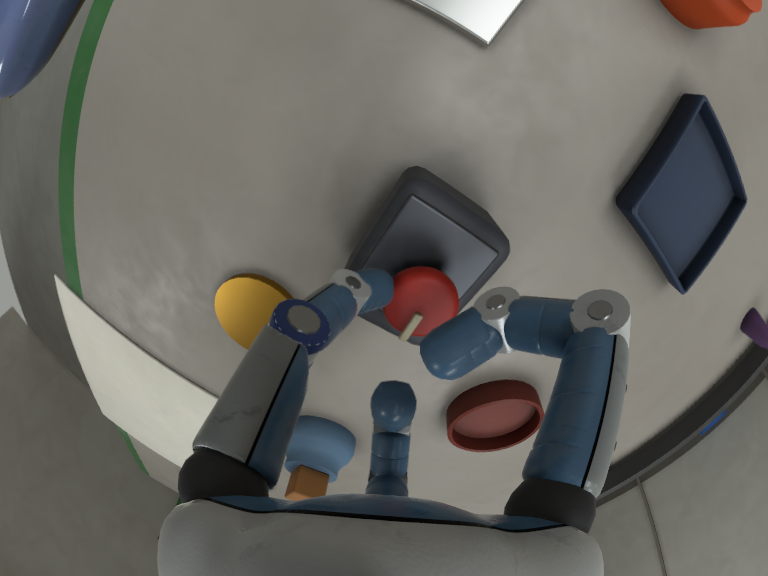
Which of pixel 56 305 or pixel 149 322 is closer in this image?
pixel 149 322

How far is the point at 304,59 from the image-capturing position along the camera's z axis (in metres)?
0.147

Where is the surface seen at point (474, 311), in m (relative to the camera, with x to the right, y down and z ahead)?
(0.029, 0.007, 0.091)

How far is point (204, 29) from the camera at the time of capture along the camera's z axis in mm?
130

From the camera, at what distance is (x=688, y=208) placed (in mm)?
154

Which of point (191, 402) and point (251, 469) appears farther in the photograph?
point (191, 402)

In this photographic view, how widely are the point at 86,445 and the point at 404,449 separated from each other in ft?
15.125

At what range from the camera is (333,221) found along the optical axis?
20.7cm

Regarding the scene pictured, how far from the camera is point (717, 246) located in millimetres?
148

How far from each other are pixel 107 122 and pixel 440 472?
617 mm

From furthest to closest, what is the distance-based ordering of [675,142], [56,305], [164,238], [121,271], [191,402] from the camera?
[56,305], [191,402], [121,271], [164,238], [675,142]

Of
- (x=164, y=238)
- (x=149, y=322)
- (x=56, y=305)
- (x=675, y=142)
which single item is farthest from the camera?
(x=56, y=305)

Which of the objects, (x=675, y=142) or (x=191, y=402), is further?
(x=191, y=402)

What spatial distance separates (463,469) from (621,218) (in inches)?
15.94

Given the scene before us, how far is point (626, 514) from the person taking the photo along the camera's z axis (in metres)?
2.058

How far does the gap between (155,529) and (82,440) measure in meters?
1.454

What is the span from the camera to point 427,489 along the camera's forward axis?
17.58 inches

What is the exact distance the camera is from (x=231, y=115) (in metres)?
0.168

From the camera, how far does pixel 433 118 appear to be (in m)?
0.164

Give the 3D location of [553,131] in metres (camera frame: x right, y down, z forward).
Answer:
(0.113, -0.104, 0.157)

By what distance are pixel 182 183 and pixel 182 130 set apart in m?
0.045

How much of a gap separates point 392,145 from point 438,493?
559 millimetres

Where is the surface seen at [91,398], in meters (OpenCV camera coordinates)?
(-3.979, 1.503, 2.445)
